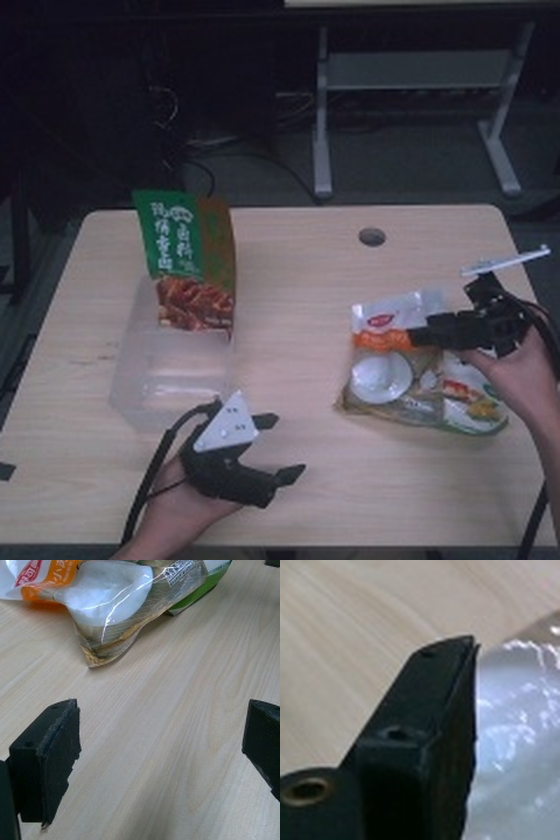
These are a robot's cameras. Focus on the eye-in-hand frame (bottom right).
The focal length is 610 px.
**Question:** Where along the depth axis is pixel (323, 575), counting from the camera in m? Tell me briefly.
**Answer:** That's 0.314 m.

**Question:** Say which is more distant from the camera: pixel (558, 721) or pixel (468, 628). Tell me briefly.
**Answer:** Pixel (468, 628) is deeper.

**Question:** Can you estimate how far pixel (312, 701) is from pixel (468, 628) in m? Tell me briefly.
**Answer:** ~0.079 m

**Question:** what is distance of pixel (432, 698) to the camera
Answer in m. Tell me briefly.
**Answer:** Depth: 0.084 m.

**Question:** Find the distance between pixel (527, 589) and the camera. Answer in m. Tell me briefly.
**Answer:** Depth: 0.249 m.

